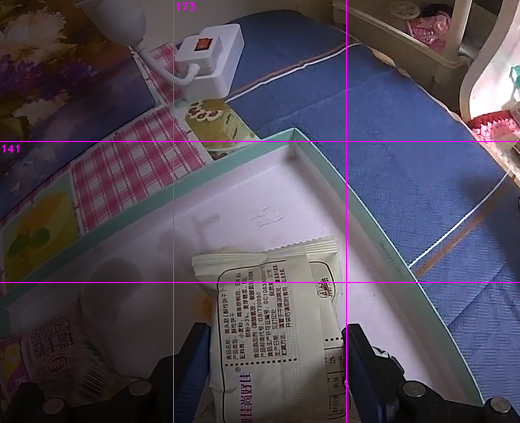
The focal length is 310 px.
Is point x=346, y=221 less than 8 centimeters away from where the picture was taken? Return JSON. {"result": false}
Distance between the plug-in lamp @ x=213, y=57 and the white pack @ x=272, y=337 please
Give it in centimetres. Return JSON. {"result_cm": 25.0}
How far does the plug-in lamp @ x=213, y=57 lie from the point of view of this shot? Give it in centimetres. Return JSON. {"result_cm": 25.8}
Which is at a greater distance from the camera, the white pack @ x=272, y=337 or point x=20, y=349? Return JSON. {"result": "point x=20, y=349"}
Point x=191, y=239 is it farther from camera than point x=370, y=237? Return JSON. {"result": true}
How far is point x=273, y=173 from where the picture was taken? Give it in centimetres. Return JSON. {"result_cm": 23.0}
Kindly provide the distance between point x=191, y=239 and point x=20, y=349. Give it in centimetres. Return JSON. {"result_cm": 15.1}
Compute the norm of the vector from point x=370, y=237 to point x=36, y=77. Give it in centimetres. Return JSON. {"result_cm": 32.3}
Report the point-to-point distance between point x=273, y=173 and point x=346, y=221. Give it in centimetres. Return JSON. {"result_cm": 6.7}
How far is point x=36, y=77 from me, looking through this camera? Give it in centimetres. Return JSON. {"result_cm": 21.7}
